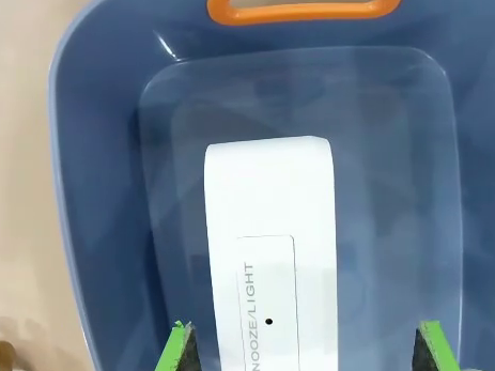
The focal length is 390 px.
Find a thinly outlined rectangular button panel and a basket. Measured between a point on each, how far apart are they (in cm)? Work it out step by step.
Thinly outlined rectangular button panel: at (269, 312), depth ≈ 14.1 cm
Basket: at (87, 176), depth ≈ 13.7 cm
Difference in the image plane ≈ 8.9 cm
Depth difference = 14.1 − 13.7 = 0.4 cm
Distance = √(difference in the image plane² + depth difference²) = √(8.9² + 0.4²) = 8.9 cm
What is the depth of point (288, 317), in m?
0.142
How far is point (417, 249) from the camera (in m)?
0.222
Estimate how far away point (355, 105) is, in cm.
20.8
